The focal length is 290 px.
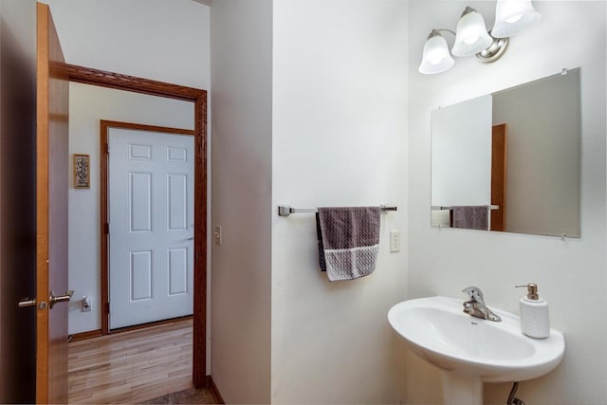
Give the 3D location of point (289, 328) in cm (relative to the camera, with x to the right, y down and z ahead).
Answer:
(-6, 55, 125)

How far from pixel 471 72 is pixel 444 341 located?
1.20 meters

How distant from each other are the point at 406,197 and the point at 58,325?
177 cm

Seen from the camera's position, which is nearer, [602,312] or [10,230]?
[602,312]

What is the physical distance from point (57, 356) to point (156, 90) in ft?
5.03

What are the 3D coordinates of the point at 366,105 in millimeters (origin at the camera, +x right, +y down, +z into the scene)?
(321, -493, 1474)

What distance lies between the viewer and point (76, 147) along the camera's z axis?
2.63 meters

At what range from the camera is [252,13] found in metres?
1.38

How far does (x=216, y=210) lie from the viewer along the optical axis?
1.93m

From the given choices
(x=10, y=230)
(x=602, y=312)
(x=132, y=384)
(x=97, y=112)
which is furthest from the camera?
(x=97, y=112)

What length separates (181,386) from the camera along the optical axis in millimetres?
2041

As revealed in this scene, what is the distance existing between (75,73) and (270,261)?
5.20ft

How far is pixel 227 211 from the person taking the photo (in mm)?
1730

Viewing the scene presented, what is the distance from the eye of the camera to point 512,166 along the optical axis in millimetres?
1188

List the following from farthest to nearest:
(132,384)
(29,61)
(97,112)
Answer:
(97,112), (132,384), (29,61)

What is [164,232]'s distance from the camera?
3070 millimetres

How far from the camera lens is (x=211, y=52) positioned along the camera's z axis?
204 centimetres

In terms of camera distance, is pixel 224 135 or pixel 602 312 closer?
pixel 602 312

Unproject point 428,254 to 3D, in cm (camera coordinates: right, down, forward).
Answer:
(66, 27, 152)

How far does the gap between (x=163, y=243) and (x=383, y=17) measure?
283 centimetres

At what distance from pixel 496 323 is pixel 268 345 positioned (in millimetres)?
911

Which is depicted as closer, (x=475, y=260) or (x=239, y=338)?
(x=475, y=260)

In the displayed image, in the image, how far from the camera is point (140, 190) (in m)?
2.93
